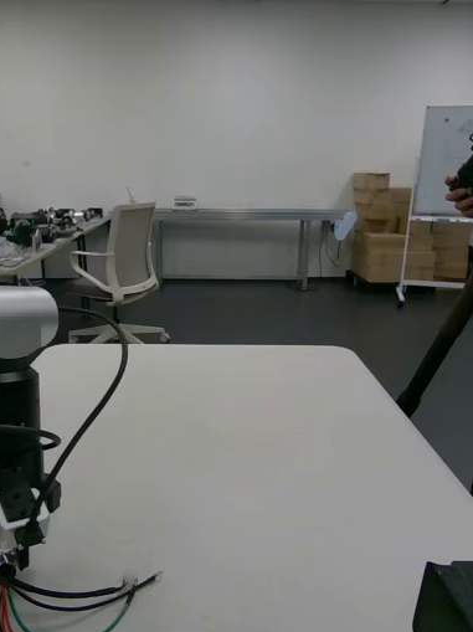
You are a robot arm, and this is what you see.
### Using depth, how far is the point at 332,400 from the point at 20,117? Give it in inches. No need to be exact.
about 195 inches

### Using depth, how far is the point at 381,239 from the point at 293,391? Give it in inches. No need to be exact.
about 167 inches

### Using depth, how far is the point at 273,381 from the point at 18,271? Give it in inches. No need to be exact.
about 73 inches

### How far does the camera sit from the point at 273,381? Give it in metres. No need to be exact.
about 0.98 metres

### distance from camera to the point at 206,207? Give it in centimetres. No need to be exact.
about 509 centimetres

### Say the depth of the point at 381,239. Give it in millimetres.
about 4885 millimetres

